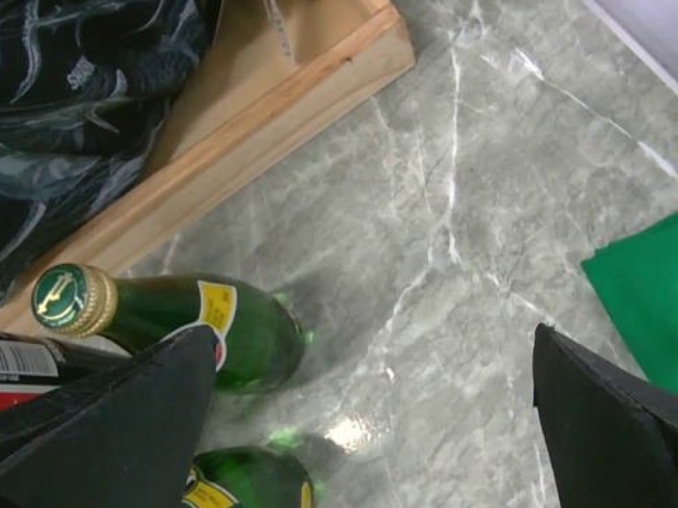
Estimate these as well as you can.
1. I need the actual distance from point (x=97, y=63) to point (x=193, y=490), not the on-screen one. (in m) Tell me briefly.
Approximately 0.230 metres.
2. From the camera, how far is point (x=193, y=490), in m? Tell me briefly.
Its depth is about 0.252 metres.
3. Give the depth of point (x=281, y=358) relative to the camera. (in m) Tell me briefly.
Estimated at 0.333 metres.
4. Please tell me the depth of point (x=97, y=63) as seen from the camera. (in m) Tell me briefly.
Around 0.317 metres.
